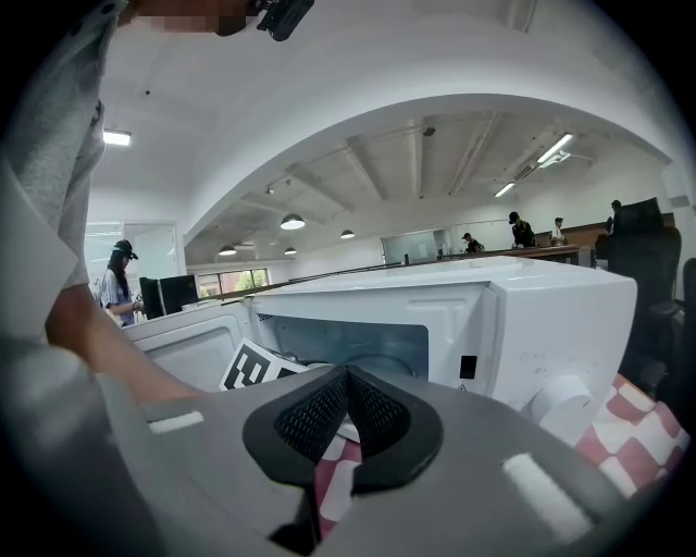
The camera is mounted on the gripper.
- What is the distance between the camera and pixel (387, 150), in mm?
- Somewhere near 3119 mm.
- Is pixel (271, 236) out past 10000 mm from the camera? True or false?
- False
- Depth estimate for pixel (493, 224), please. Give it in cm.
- The depth is 444.4 cm.
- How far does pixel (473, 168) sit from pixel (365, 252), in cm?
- Estimated: 424.7 cm.
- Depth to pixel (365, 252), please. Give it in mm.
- I'd say 5732 mm.
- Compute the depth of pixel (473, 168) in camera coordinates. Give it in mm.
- The camera is 3310 mm from pixel (473, 168).
